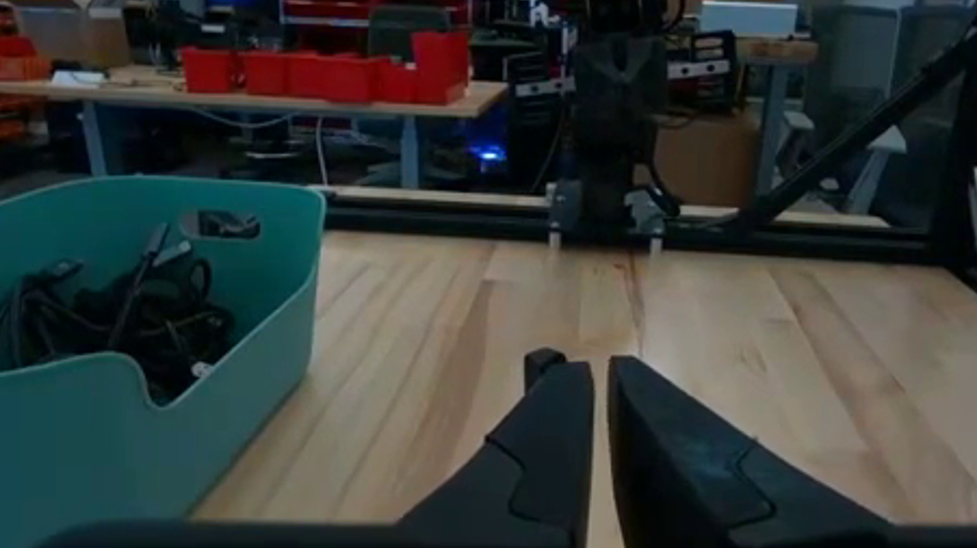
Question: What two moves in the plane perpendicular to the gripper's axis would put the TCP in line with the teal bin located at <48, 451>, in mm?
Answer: left 197 millimetres, down 96 millimetres

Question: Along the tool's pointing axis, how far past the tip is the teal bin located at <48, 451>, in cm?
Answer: roughly 12.5 centimetres

